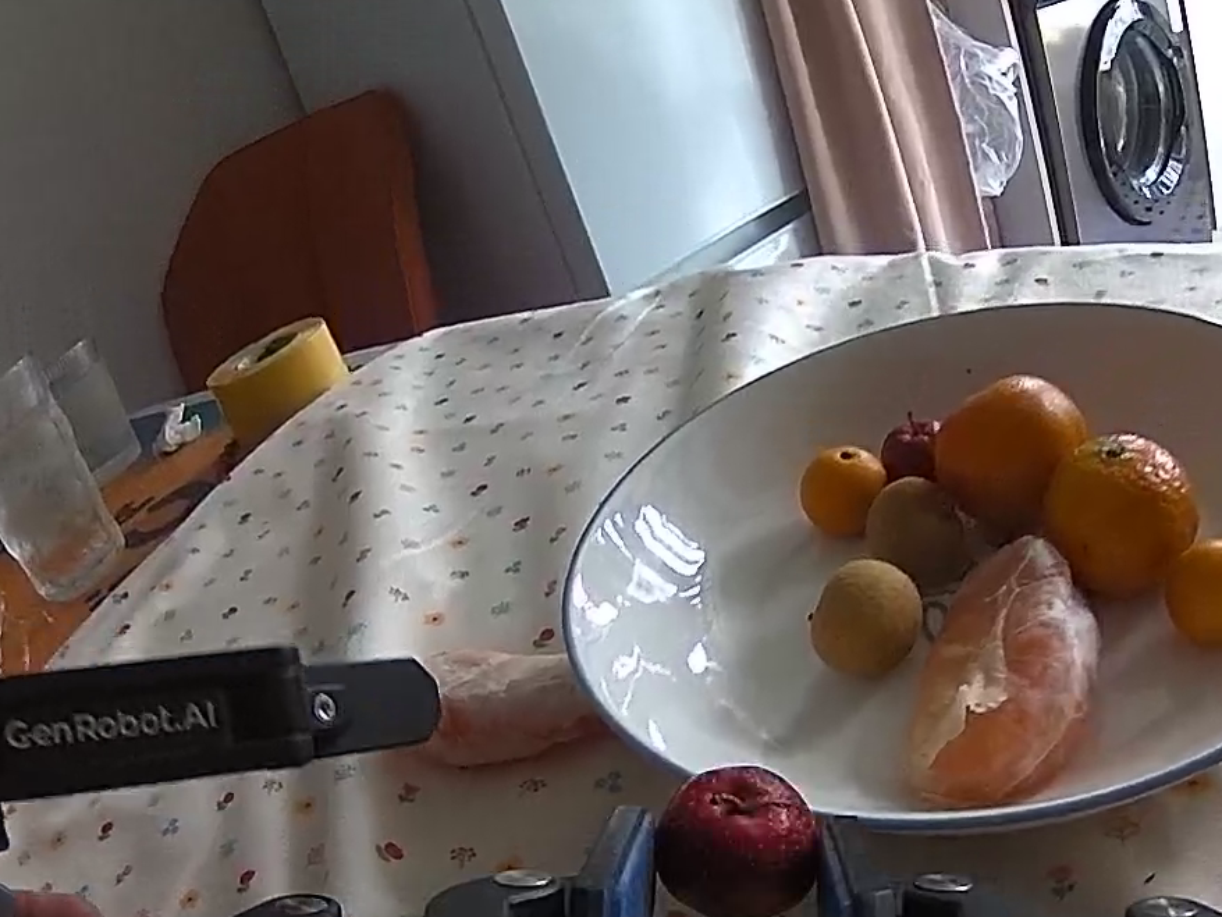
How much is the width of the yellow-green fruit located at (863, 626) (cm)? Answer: Around 2.4 cm, I'd say.
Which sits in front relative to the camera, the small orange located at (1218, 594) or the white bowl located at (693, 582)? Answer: That's the small orange.
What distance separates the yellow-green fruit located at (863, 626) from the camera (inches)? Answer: 9.5 in or so.
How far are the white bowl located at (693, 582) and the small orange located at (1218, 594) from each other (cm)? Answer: About 13.6 cm, straight-line.
